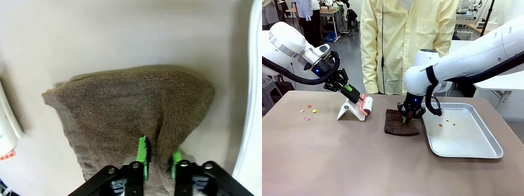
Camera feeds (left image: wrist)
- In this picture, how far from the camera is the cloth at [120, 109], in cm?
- around 14.1 centimeters
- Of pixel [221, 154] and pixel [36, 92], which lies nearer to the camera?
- pixel [221, 154]
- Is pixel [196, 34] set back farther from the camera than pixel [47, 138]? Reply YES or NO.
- NO
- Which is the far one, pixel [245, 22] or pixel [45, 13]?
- pixel [45, 13]
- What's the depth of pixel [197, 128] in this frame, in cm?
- around 14.1 centimeters
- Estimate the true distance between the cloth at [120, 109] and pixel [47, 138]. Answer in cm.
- around 13.7 centimeters
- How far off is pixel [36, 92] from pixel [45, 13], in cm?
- around 9.7 centimeters
